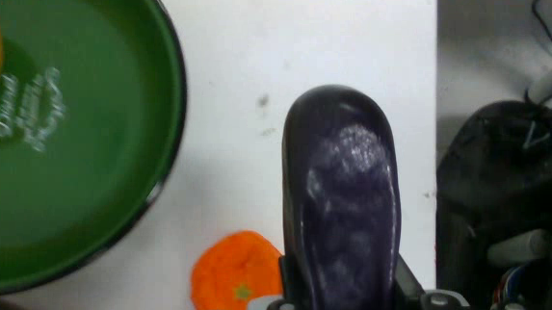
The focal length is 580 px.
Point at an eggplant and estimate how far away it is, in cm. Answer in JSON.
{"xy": [345, 248], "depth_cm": 17.0}
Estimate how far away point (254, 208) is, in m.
0.349
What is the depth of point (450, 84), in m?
1.024
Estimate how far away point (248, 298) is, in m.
0.291
